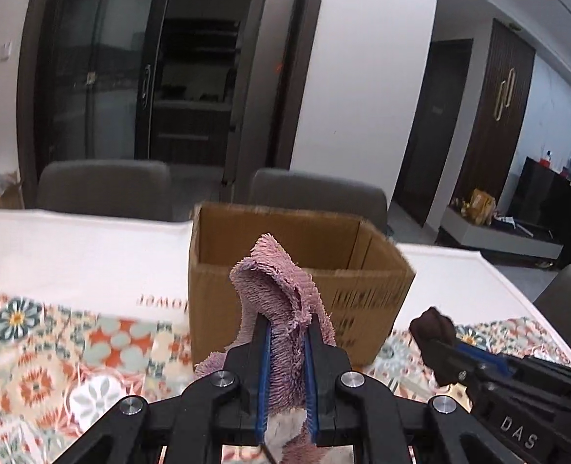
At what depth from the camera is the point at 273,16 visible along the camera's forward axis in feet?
4.121

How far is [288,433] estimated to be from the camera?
0.245 metres

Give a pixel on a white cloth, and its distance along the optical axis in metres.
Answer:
(70, 256), 0.447 metres

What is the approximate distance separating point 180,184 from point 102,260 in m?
2.517

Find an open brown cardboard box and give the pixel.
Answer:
(290, 251)

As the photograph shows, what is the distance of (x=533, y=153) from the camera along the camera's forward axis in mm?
2311

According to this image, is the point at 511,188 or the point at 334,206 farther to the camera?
the point at 511,188

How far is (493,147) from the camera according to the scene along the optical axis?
2.252 meters

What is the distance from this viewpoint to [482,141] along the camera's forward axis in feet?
7.301

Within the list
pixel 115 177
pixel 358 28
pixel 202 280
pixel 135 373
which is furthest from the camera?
pixel 358 28

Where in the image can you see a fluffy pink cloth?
(277,285)

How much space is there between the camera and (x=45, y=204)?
1.839ft

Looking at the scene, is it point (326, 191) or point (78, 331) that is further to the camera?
point (326, 191)

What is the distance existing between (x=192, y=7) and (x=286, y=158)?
2.570m

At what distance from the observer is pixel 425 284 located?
1.887ft

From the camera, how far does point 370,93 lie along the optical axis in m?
1.300

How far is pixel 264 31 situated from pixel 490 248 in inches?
99.53

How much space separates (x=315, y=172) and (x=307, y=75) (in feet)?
1.578

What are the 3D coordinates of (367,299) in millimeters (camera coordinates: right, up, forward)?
(83, -68, 293)

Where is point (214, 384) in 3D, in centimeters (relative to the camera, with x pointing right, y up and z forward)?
(-2.0, -4.1, 7.2)
